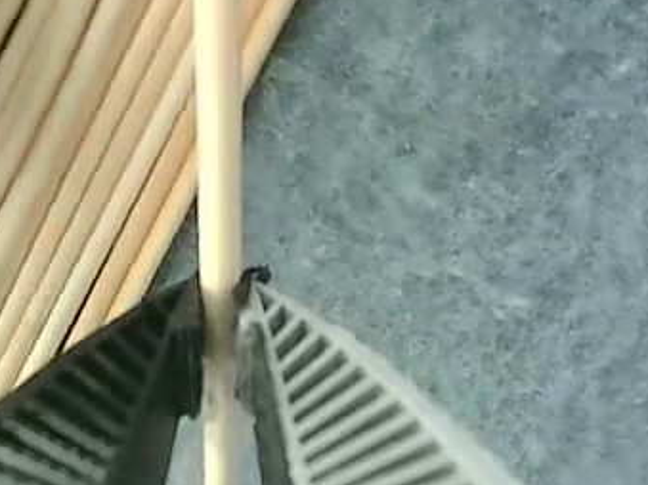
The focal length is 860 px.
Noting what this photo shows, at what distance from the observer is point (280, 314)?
0.122 metres

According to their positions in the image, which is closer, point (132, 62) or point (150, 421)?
point (150, 421)

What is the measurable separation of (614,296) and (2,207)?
0.136 meters

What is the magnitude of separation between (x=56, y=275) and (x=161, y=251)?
0.026 metres

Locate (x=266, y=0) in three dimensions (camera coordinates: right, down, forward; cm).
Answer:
(-1.2, -5.1, 17.9)

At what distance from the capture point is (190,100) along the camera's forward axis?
18.6cm

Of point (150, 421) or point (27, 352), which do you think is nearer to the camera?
point (150, 421)

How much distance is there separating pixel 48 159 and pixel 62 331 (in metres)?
0.041

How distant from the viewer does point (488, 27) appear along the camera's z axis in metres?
0.180

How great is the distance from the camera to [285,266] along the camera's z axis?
0.195 m

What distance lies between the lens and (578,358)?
0.633ft

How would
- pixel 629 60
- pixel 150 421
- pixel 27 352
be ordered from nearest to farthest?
pixel 150 421 → pixel 629 60 → pixel 27 352

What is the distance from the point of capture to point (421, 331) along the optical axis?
0.195 m

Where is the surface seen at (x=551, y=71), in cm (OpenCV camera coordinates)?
(4.6, -3.5, 18.0)

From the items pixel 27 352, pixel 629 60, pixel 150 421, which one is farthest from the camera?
pixel 27 352

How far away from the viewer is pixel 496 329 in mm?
193

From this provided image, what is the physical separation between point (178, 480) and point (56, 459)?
0.396 ft

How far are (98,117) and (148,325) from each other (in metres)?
0.083

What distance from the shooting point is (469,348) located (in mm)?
195

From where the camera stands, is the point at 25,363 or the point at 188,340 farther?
the point at 25,363

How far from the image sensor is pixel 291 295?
0.646 feet

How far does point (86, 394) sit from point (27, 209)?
101 mm

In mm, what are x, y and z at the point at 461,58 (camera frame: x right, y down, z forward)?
(29, -39, 182)
